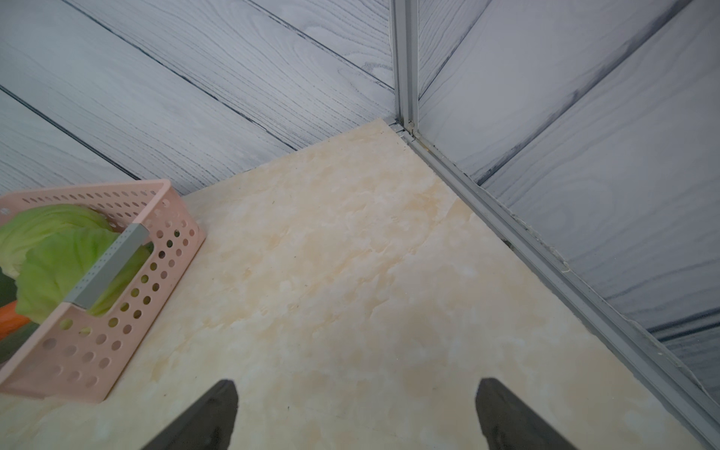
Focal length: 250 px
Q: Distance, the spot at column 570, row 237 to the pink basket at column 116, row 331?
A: 441 mm
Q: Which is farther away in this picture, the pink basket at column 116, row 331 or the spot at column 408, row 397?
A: The pink basket at column 116, row 331
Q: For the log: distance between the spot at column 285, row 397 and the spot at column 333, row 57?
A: 386 mm
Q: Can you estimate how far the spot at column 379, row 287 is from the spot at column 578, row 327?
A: 154 mm
